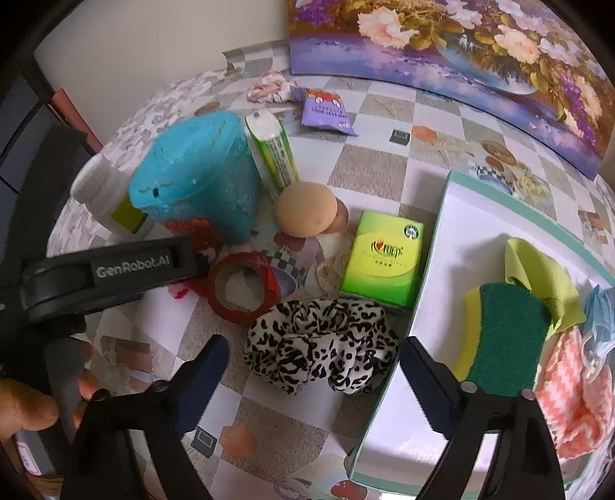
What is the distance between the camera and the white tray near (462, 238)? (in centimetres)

16.2 centimetres

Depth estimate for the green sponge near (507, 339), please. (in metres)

0.104 metres

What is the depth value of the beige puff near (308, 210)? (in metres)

0.179 metres

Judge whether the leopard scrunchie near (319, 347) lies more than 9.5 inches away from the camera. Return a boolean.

False

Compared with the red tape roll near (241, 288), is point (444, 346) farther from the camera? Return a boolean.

False

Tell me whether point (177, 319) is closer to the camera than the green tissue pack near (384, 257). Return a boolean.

False

